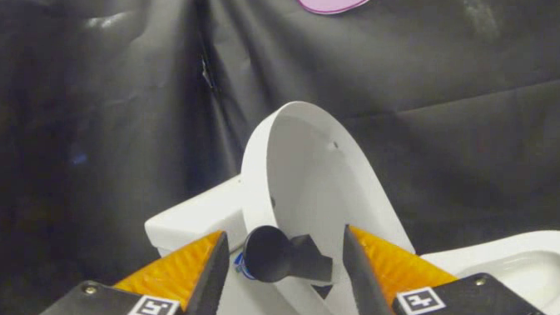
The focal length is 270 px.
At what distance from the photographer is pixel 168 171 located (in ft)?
2.58

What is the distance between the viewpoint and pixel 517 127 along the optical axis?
0.54 meters

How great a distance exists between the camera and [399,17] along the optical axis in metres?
0.61

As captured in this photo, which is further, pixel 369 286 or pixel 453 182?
pixel 453 182

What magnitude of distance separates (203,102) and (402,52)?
0.67 m

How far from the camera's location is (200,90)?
89.0cm

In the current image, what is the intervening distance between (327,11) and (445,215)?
0.82m

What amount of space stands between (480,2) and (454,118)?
0.40 m

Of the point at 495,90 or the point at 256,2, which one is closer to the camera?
the point at 495,90

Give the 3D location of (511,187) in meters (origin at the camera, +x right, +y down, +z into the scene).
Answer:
(0.680, 0.129, 0.591)

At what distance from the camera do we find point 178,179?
80.3 centimetres

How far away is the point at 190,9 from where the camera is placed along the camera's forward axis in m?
0.81

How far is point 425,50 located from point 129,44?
893mm

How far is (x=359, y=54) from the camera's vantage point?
717 mm

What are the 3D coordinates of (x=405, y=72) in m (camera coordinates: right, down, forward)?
(0.351, -0.264, 0.667)

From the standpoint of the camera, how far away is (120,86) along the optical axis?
701 millimetres

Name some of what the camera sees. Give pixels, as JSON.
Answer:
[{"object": "lid", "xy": [311, 177]}, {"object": "black knob", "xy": [270, 252]}]

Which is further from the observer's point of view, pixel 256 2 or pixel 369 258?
pixel 256 2
